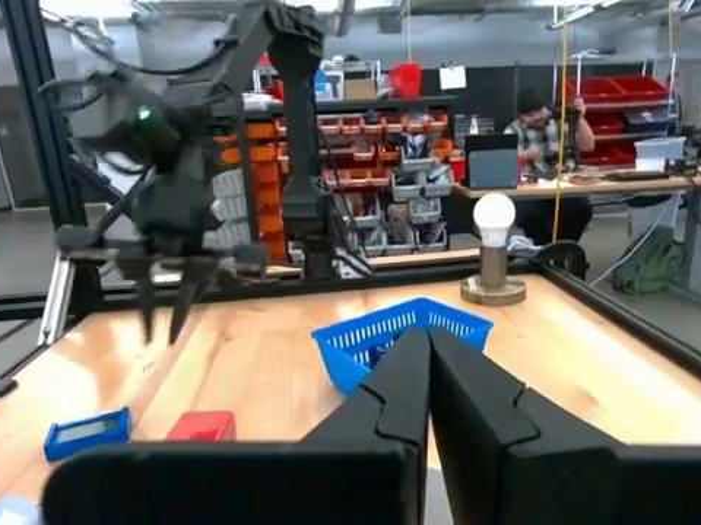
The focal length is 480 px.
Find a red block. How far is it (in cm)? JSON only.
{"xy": [199, 425], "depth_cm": 37.8}
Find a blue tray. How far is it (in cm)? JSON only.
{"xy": [378, 325], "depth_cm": 51.0}
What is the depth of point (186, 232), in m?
0.415
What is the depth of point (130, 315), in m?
0.702
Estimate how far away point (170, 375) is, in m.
0.517
